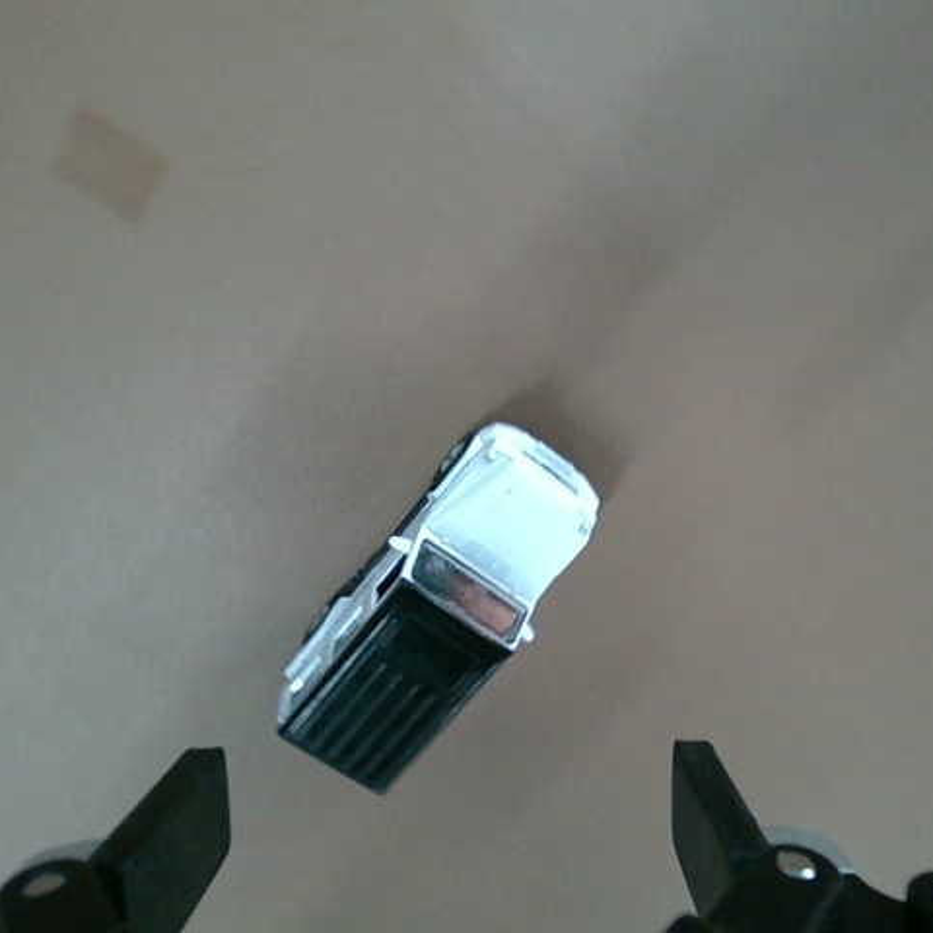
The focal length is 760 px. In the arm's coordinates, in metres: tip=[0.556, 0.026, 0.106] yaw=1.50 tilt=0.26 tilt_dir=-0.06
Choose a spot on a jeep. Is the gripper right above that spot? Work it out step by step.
Jeep: at (453, 599)
Spot straight below the gripper: (467, 588)
Error right in the image ≈ -0.004 m
Error up in the image ≈ -0.002 m
Image right, in the arm's axes = (cos(yaw), sin(yaw)) = (cos(1.50), sin(1.50)) = (0.071, 0.997)
Image up, in the arm's axes = (-sin(yaw), cos(yaw)) = (-0.997, 0.071)
Move = error right * image right + error up * image up = -0.004 * (0.071, 0.997) + (-0.002) * (-0.997, 0.071) = (0.002, -0.004) m
New position = tip + move = (0.556, 0.026) + (0.002, -0.004) = (0.558, 0.022) m
Distance to move = sqrt(0.002^2 + (-0.004)^2) = 0.004 m
Lined up (within 0.02 m)? 0.004 < 0.02, so yes
